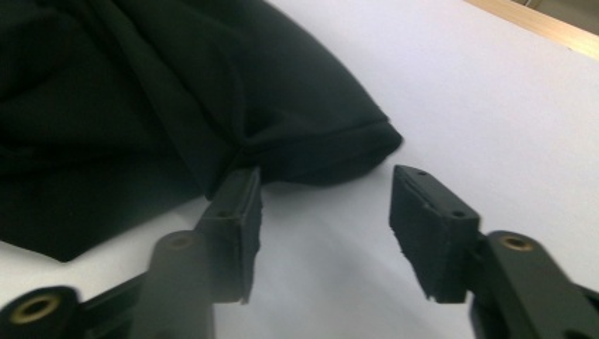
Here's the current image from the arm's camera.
Along the optical axis, the point at 482,91 is offset behind the black cloth near 140,92 by 2.1 inches.
Between the point at 208,151 and the point at 133,82, the object deeper in the scene is the point at 133,82.
The distance from the camera to the point at 98,266 is 4.2 inches.
